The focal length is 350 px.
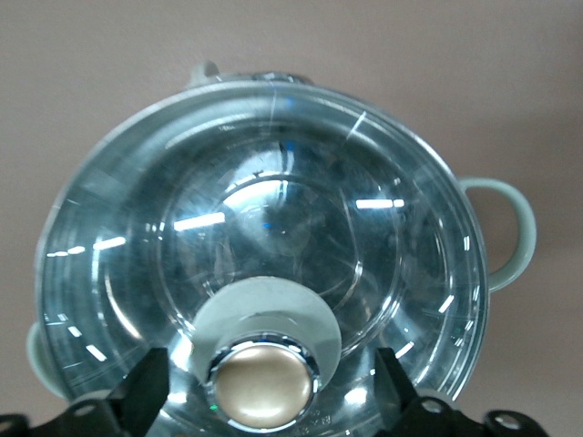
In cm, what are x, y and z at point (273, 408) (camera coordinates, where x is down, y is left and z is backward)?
(7.4, 0.8, -13.9)

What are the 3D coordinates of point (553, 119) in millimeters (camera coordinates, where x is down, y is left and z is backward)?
(-88, -222, -300)

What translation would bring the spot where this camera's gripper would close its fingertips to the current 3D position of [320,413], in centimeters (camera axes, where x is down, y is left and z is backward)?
(6.1, -2.7, -6.2)

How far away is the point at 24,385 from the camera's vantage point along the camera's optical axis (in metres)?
0.358

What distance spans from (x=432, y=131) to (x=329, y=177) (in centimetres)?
13.9

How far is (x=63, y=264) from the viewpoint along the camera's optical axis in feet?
0.620

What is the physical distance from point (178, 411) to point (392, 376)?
6.59 inches

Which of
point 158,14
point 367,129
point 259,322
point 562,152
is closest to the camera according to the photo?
point 259,322

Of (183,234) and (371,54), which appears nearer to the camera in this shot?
(183,234)

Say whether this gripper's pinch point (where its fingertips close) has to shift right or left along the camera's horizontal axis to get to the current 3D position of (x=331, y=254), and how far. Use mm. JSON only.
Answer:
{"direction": "right", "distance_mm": 35}

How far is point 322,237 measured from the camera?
9.14 inches

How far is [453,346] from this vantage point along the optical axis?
210 mm

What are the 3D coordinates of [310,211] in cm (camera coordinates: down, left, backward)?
(-0.7, -1.0, -22.8)

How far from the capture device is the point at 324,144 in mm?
198

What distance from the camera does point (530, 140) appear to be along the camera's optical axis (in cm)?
30.4

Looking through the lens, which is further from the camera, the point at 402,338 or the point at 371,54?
the point at 371,54

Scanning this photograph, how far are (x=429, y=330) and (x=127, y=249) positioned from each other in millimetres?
188

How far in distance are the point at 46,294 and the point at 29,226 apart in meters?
0.176

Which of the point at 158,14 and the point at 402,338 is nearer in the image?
the point at 402,338

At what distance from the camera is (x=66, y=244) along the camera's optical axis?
18.6cm

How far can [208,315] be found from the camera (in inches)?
6.09

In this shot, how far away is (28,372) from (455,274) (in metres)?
0.411

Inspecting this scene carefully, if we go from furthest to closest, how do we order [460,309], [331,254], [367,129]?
1. [331,254]
2. [460,309]
3. [367,129]

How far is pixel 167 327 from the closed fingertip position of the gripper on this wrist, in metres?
0.096

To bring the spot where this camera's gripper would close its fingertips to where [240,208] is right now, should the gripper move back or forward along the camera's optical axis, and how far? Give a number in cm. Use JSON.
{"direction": "forward", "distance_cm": 6.0}

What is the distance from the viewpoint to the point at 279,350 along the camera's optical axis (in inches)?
5.36

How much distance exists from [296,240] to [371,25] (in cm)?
18.9
